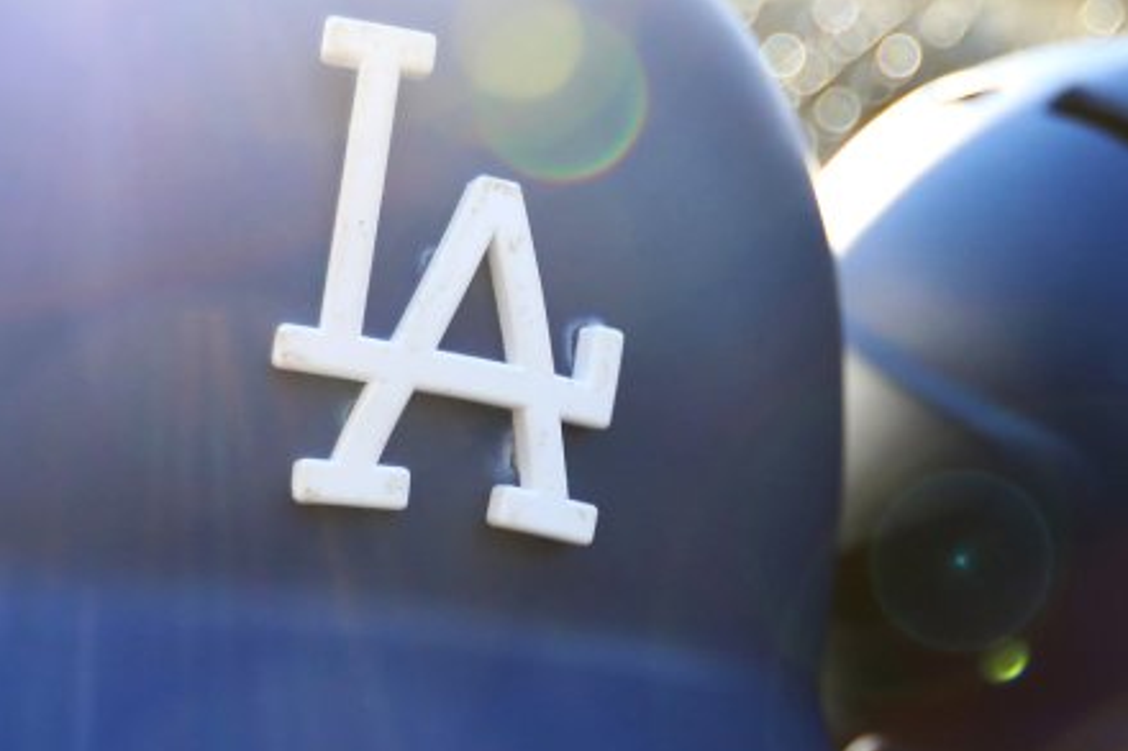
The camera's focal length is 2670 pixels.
- Could you estimate how far pixel column 1101, row 383 is from the camera? No need to be exact.
- 49 centimeters.
- Give the depth of the blue batting helmet @ column 147, row 503 relative to the camera. No need to be exact.
- 38 centimeters.
- Give the depth of pixel column 44, row 544 relative to the camera. No need to be exact.
- 38 centimeters.
- Kindly provide the distance between the blue batting helmet @ column 147, row 503 and the white la logo @ column 429, row 316. No need to be exact.
- 5 centimeters.
- Range to the white la logo @ column 429, row 316? No need to be exact.
- 39 centimeters.
